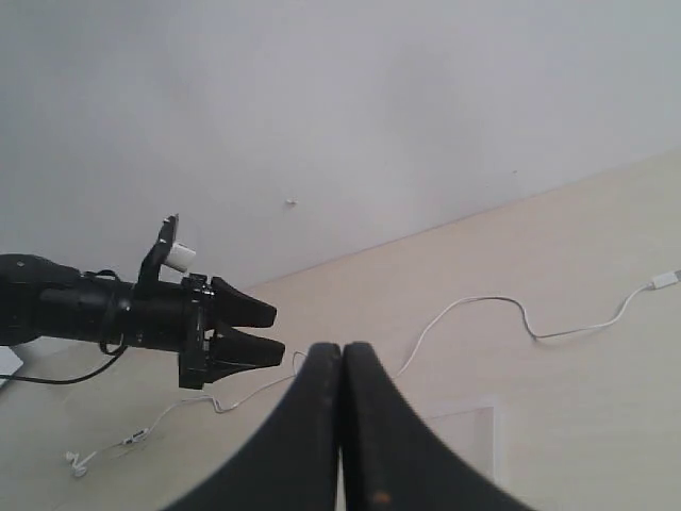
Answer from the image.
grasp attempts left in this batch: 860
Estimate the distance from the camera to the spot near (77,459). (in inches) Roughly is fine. 29 inches
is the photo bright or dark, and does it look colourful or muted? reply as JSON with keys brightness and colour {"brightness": "bright", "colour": "muted"}
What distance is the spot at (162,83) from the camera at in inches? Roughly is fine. 31 inches
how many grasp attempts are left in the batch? 860 grasp attempts
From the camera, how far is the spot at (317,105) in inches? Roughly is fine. 29 inches
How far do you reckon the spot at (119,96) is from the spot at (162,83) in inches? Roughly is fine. 3 inches
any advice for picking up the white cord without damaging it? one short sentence Grip it gently and lift it slowly, without yanking or sharply bending it near its ends.
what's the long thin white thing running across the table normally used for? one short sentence It looks like a cable, normally used to carry power or data between devices.
